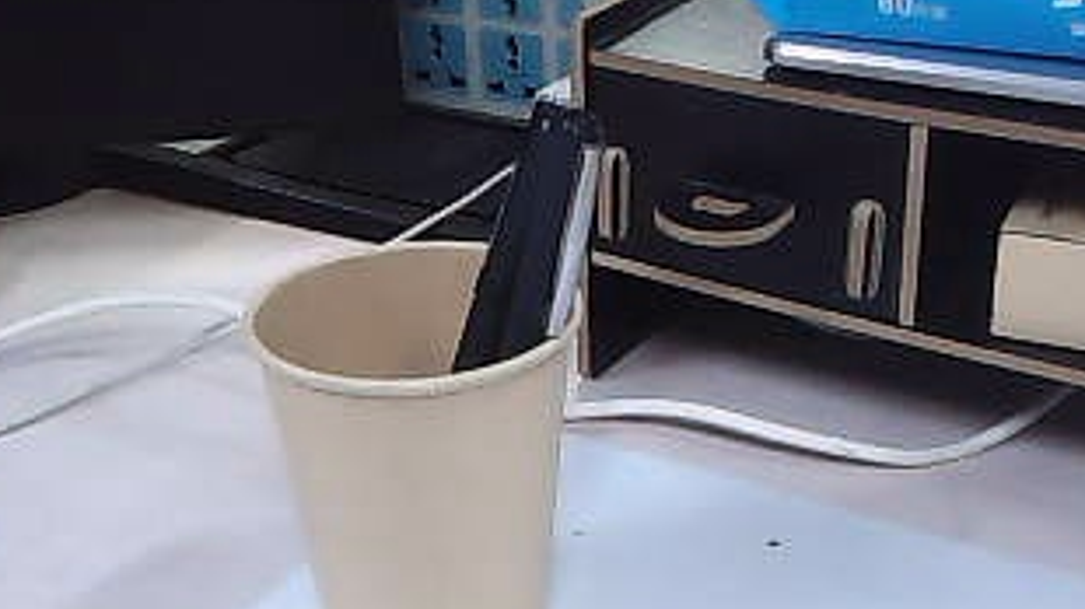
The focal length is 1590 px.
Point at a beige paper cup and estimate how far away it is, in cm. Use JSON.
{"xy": [421, 463], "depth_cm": 33.7}
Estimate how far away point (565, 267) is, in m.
0.330
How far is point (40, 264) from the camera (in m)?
0.625
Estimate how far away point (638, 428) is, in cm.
49.2
